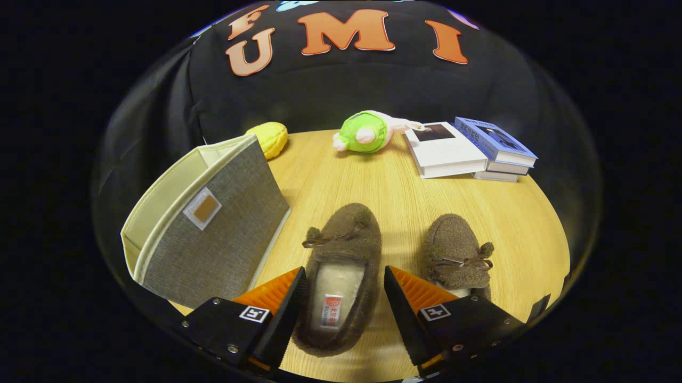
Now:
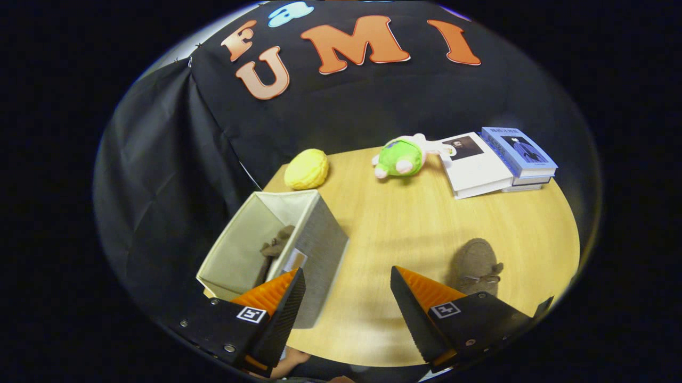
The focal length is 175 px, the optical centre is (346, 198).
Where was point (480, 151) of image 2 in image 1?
[452, 136]
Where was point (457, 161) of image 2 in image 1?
[425, 142]
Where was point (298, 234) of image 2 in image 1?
[214, 172]
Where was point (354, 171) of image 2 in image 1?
[313, 147]
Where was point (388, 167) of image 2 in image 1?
[348, 139]
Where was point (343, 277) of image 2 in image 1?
[278, 255]
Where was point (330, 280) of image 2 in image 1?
[261, 255]
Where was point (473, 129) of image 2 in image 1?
[446, 120]
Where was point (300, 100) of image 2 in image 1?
[276, 77]
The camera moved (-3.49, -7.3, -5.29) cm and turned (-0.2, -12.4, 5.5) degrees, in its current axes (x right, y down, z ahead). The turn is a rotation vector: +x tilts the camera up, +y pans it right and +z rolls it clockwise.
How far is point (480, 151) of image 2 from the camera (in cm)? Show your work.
Same point in image 1: (452, 136)
Lens distortion: too large to triangulate
Depth by eye ≈ 36.2 cm
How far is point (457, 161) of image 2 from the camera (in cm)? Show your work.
Same point in image 1: (425, 142)
Lens distortion: too large to triangulate
Depth by eye ≈ 39.1 cm
